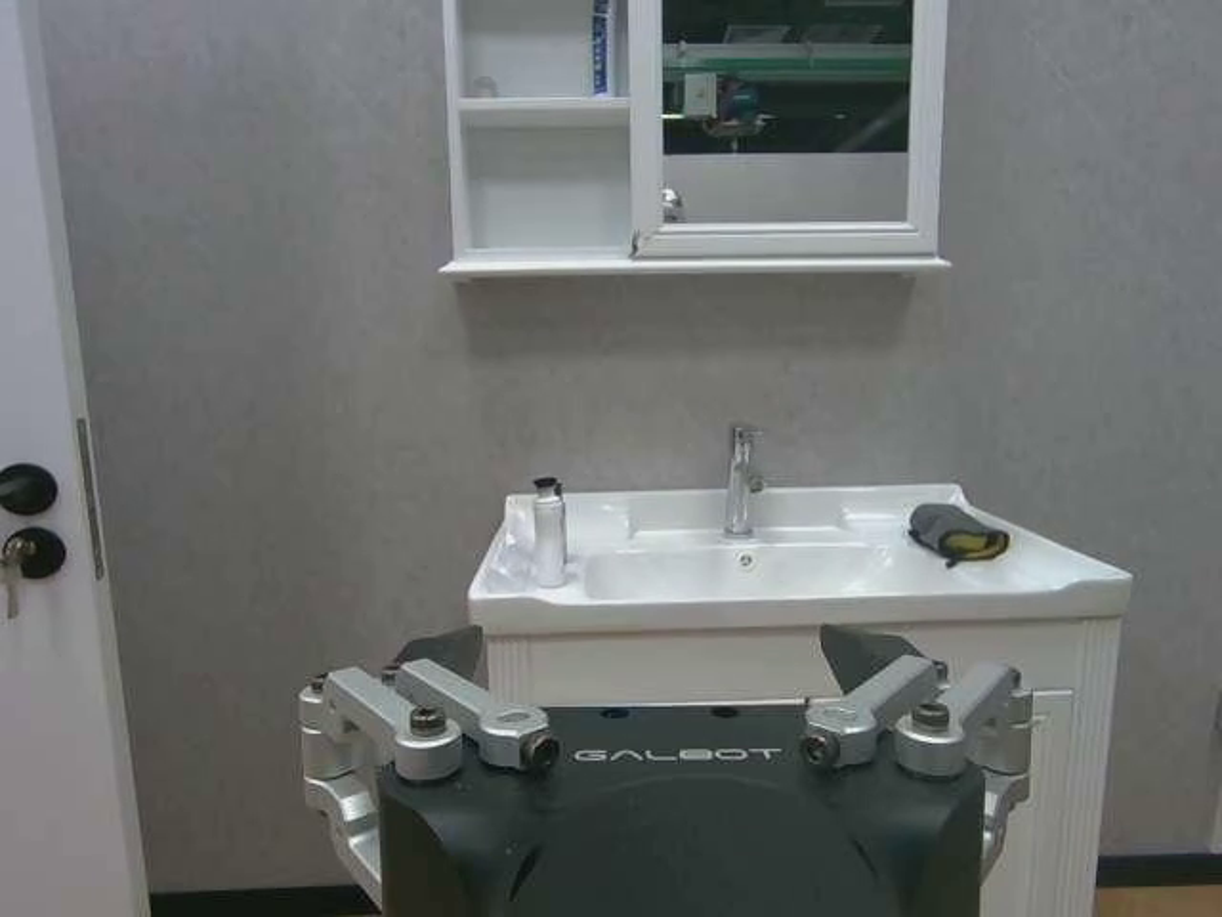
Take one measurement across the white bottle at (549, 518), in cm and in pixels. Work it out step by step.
Real size ≈ 14.6 cm
Endpoints: (549, 478), (549, 587)
Size in pixels = 587 - 478 = 109 px
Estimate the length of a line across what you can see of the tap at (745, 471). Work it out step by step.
Real size ≈ 18.6 cm
Endpoints: (741, 538), (748, 427)
Size in pixels = √((748 - 741)² + (538 - 427)²) = 111 px
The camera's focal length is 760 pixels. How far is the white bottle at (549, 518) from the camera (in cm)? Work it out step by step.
Depth = focal length × real size / size in pixels = 760 × 14.6 / 109 = 101.8 cm
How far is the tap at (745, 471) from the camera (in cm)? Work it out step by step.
Depth = focal length × real size / size in pixels = 760 × 18.6 / 111 = 127.4 cm
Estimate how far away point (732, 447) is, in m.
1.23
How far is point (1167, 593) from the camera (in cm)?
138.3
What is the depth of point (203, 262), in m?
1.23
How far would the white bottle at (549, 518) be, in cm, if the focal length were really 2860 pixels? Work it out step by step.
Depth = focal length × real size / size in pixels = 2860 × 14.6 / 109 = 383.1 cm
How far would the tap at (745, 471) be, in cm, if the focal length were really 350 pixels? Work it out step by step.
Depth = focal length × real size / size in pixels = 350 × 18.6 / 111 = 58.6 cm
